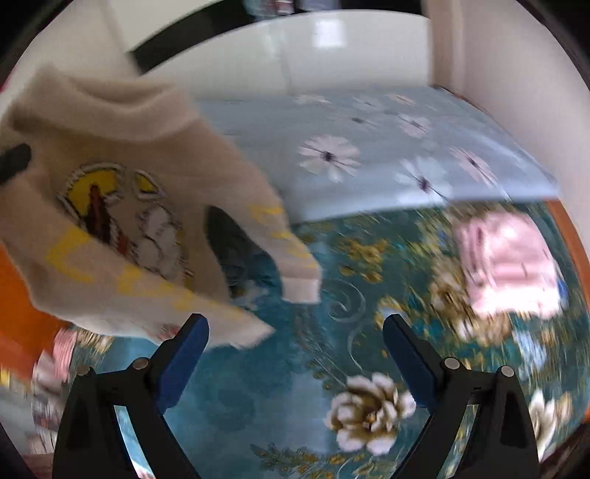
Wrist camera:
Q: From this vantage point, how far off is the spot at pixel (325,224)?
A) 22 inches B) 14 inches C) 49 inches D) 33 inches
A: A) 22 inches
Q: Please report the distance between the lens and the spot at pixel (460,137).
A) 37 inches B) 12 inches C) 21 inches
A: C) 21 inches
Q: Find the real distance, not the image one, between the spot at pixel (460,137) and the spot at pixel (389,370).
A) 30 inches B) 103 inches C) 45 inches D) 68 inches
A: A) 30 inches
Q: What is the direct line distance between the spot at pixel (324,343) and the spot at pixel (258,423)?
A) 16 inches B) 8 inches
A: B) 8 inches
Q: Between the spot at pixel (325,224) and the spot at pixel (437,310), what's the distance?
A) 8 inches B) 13 inches
A: B) 13 inches
Q: Estimate the distance between the camera and the spot at pixel (258,423).
A) 12 inches B) 6 inches C) 3 inches
A: A) 12 inches
